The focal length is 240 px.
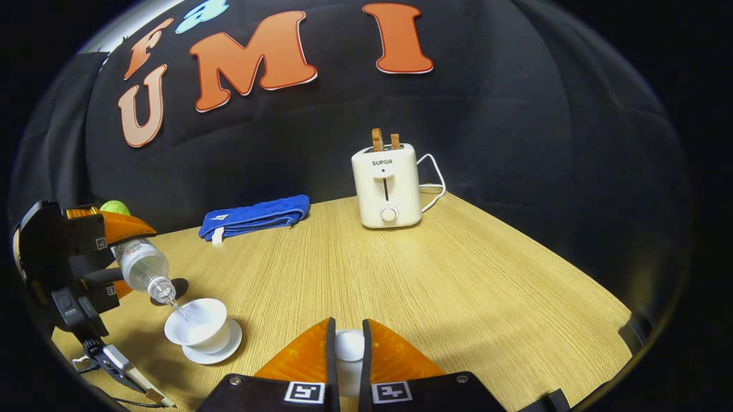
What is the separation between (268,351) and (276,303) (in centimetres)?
8.9

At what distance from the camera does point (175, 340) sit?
0.120 metres

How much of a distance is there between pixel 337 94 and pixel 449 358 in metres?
0.639

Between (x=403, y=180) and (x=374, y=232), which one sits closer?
(x=403, y=180)

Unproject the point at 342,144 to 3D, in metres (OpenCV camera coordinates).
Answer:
(-0.064, -0.192, 0.611)

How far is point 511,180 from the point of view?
0.576m

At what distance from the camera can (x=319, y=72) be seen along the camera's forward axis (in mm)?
503

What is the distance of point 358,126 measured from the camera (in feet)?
1.943

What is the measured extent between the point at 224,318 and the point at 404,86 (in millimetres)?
665

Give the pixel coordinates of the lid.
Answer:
(348, 348)

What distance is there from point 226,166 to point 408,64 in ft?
2.036

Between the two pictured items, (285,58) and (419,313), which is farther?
(285,58)

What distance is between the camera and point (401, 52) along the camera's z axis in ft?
1.603

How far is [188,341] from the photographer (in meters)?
0.130

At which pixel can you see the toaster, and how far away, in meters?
(385,185), 0.407 meters

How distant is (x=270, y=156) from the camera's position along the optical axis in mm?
599

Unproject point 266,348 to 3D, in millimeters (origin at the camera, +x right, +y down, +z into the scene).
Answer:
(-101, 168, 180)

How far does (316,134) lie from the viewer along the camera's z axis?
1.931 feet

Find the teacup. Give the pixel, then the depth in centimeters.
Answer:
(197, 321), 16.2 centimeters

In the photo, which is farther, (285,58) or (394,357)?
(285,58)
